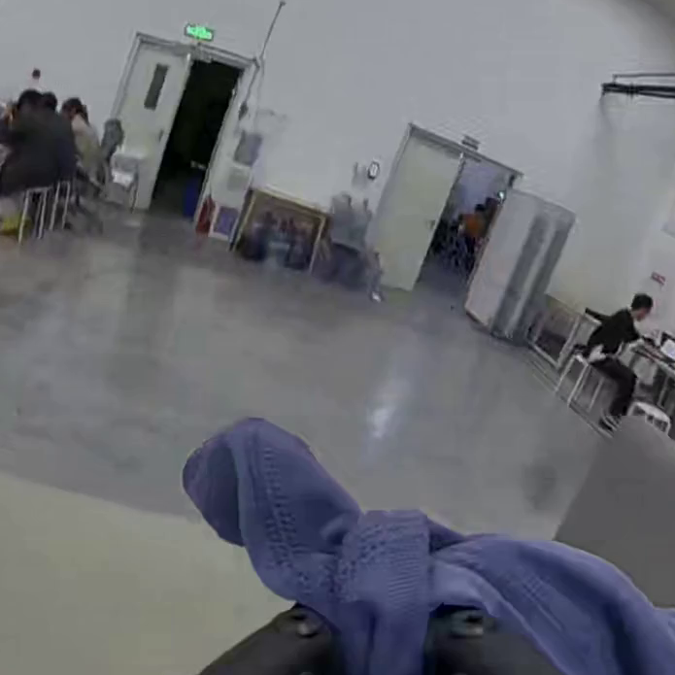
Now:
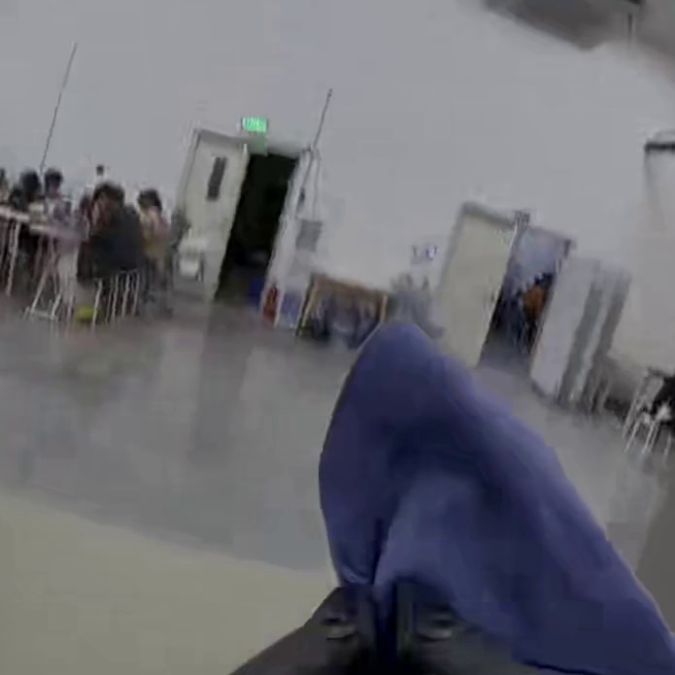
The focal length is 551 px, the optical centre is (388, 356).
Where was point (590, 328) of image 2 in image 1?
[529, 262]
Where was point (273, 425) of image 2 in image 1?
[200, 349]
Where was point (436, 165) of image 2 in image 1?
[386, 85]
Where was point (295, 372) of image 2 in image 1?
[227, 292]
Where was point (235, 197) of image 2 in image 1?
[174, 106]
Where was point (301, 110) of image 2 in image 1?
[250, 20]
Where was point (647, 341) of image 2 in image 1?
[586, 279]
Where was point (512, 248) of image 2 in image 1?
[456, 174]
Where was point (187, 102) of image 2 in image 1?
[133, 9]
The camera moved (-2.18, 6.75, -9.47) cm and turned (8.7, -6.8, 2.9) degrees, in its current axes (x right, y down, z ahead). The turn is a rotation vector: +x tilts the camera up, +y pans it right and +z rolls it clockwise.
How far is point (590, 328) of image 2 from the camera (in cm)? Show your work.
Same point in image 1: (529, 262)
Lens distortion: too large to triangulate
Estimated depth ≈ 664.2 cm
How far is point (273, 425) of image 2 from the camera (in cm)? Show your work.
Same point in image 1: (200, 349)
Lens distortion: too large to triangulate
Estimated depth ≈ 349.5 cm
